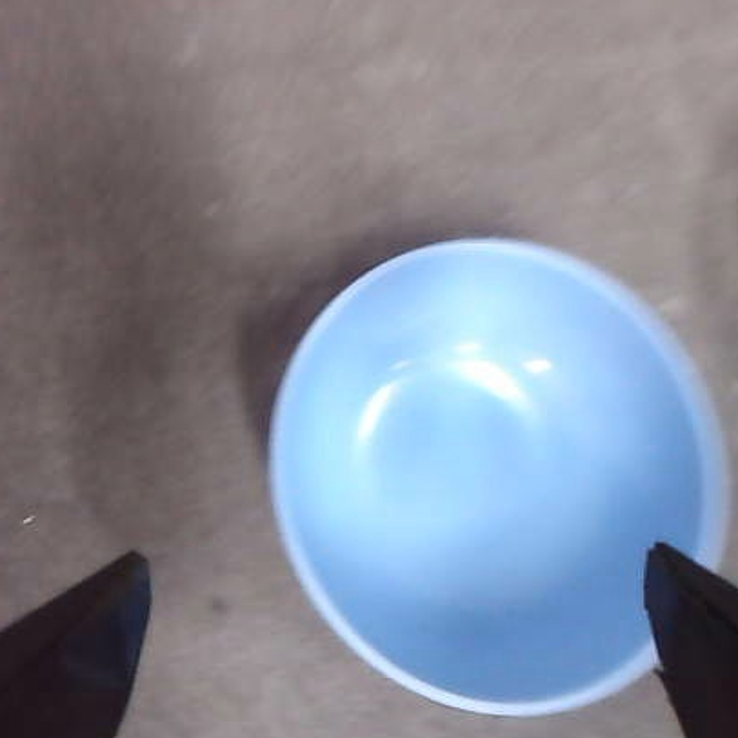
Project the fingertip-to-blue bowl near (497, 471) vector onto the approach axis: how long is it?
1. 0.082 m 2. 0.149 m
2. 0.149 m
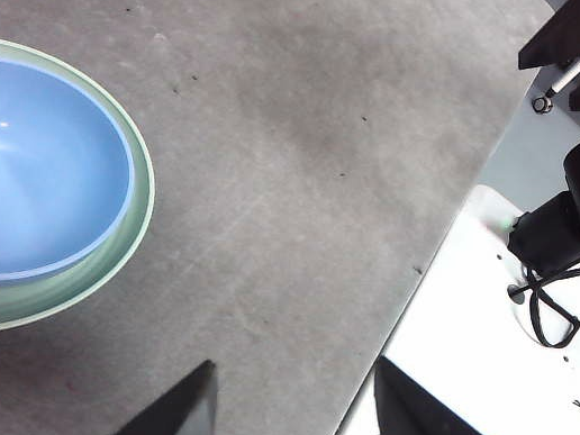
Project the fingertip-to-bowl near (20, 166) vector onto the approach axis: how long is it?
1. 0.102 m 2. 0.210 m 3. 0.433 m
2. 0.210 m
